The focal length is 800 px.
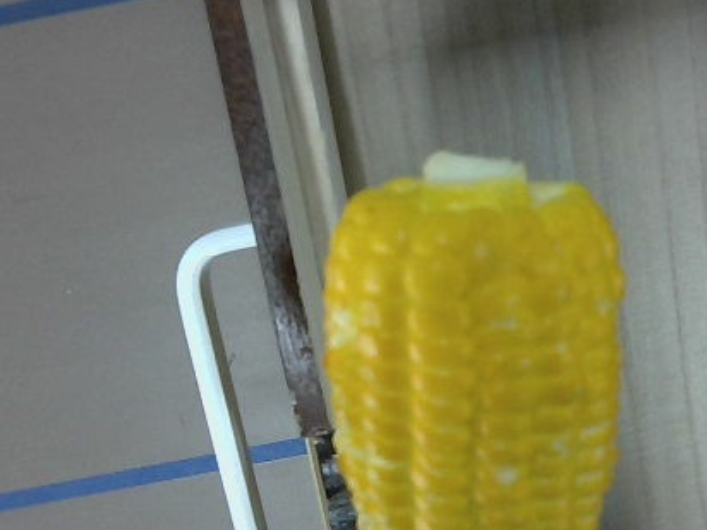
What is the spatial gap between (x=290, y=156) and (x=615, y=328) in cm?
13.4

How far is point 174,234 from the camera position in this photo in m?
0.402

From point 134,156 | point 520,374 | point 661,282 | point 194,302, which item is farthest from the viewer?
point 134,156

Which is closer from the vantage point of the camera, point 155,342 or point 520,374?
point 520,374

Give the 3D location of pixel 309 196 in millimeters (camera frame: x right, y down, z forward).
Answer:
(-13, -20, 237)

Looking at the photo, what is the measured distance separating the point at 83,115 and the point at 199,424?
0.538ft

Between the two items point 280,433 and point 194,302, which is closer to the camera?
point 194,302

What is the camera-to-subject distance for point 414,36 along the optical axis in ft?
0.878

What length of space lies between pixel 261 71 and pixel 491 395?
0.414ft

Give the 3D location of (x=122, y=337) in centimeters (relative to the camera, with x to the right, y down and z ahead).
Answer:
(-11.7, 3.7, 41.4)

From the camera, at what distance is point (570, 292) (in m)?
0.106

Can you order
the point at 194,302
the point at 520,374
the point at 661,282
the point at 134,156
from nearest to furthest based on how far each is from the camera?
the point at 520,374 < the point at 194,302 < the point at 661,282 < the point at 134,156

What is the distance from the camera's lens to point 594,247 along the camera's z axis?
0.109 metres

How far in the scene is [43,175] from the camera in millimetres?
400

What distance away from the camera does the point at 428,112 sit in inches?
10.71

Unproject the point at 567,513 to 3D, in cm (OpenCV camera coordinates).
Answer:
(3.2, 3.7, 11.6)

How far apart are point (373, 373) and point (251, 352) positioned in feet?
1.006

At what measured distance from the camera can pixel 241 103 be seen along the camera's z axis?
0.203m

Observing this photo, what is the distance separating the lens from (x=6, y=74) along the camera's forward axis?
39.1 cm

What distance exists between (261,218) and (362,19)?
0.095m

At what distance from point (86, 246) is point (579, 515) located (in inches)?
13.24

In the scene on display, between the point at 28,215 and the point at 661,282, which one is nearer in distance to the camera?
the point at 661,282

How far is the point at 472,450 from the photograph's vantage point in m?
0.111
